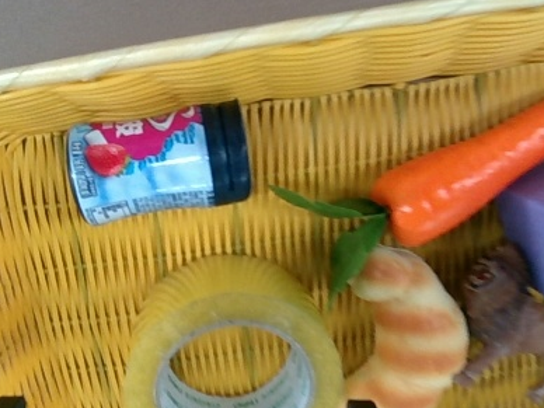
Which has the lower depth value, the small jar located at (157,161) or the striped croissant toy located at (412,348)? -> It looks like the small jar is nearer.
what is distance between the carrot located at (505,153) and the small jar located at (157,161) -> I get 6.6 in.
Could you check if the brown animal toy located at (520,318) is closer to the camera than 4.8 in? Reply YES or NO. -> NO
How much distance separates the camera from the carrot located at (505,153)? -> It's about 10.7 in away.
